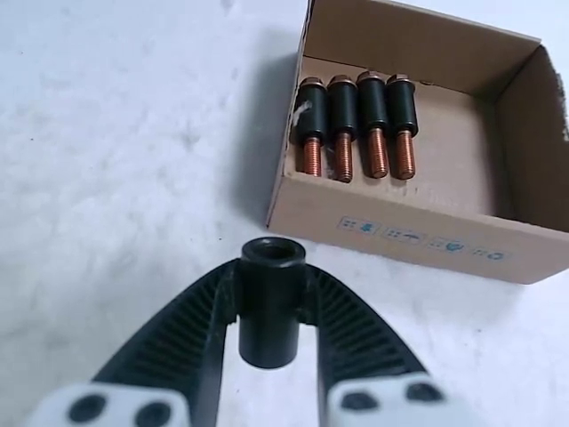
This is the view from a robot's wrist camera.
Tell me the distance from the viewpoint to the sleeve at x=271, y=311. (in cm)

~12.4 cm.

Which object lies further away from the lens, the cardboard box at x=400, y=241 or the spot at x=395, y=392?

The cardboard box at x=400, y=241.

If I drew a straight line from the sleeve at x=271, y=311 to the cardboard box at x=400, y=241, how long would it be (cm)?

~9.6 cm.

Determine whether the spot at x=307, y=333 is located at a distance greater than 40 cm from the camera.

No.

